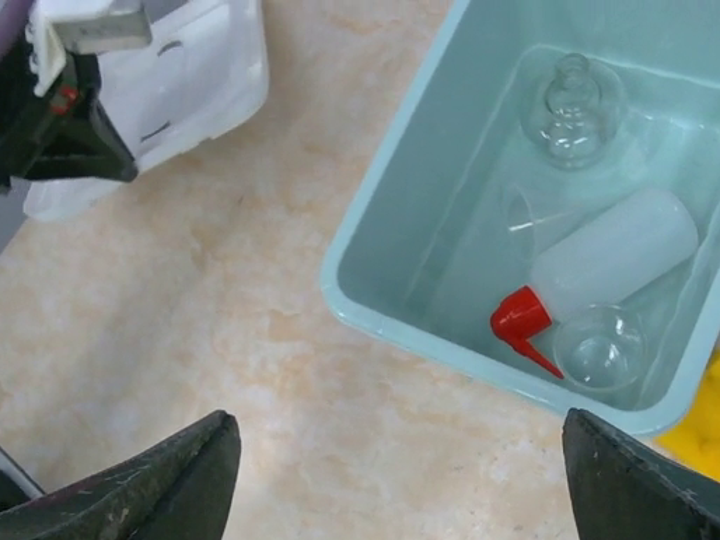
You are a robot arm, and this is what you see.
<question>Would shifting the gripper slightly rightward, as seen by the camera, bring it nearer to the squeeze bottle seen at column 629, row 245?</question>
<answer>yes</answer>
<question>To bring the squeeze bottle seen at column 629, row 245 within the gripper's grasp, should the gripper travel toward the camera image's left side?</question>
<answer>no</answer>
